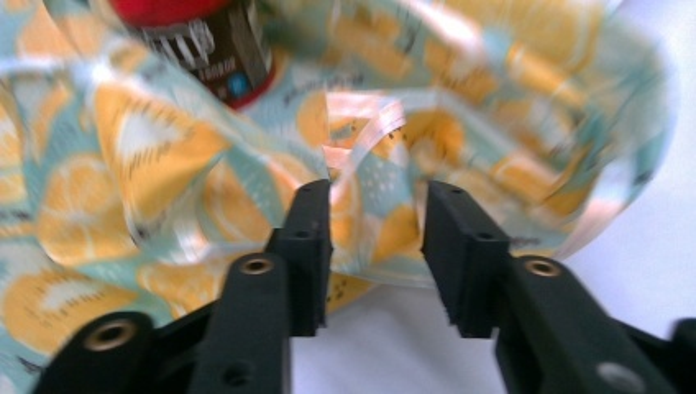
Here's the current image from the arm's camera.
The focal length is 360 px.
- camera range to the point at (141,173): 125 millimetres.
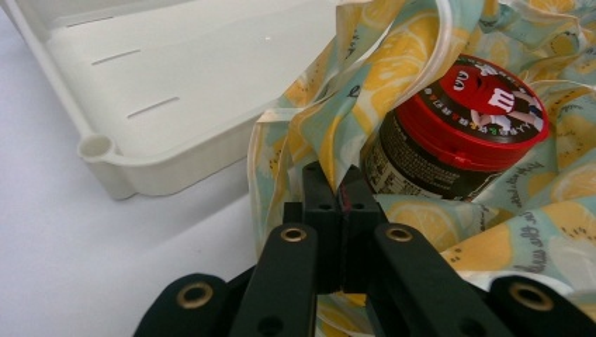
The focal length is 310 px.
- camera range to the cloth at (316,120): 102 millimetres.
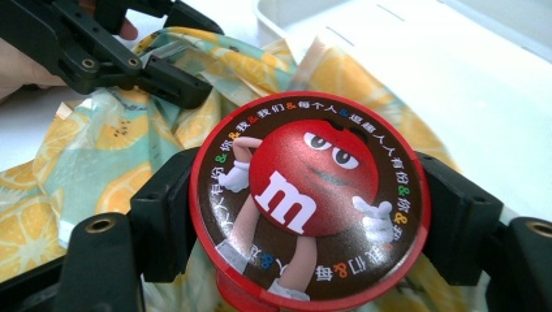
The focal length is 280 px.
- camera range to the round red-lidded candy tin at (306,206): 73 millimetres.
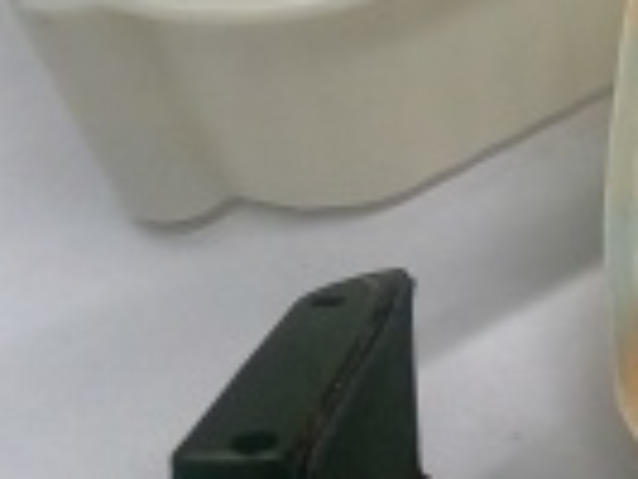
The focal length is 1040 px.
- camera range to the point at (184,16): 109 millimetres.
